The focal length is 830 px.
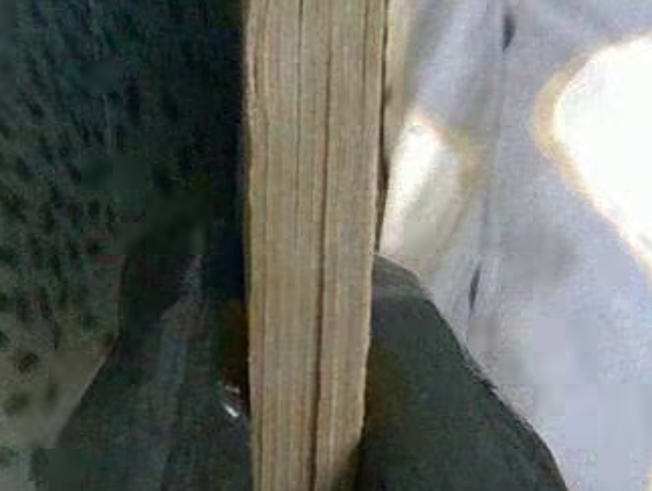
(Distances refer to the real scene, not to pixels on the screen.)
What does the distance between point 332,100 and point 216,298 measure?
0.021m

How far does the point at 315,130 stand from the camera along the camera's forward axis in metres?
0.062

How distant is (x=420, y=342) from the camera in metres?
0.072

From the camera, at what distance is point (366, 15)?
0.062 m

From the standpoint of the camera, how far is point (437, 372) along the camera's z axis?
0.069m

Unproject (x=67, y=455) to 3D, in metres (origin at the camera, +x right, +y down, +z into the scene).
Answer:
(-0.020, 0.016, 0.062)

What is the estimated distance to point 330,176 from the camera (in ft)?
0.204

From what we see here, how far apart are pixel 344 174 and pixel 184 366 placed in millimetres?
20

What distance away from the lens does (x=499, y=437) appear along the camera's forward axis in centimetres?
6.6

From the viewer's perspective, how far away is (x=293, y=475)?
0.065 m

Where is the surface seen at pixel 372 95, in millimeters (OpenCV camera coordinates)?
(3, -11, 63)

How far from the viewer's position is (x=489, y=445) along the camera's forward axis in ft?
0.211

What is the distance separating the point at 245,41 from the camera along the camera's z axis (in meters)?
0.062

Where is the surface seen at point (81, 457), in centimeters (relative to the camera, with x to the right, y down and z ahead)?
(-1.8, 1.6, 6.1)
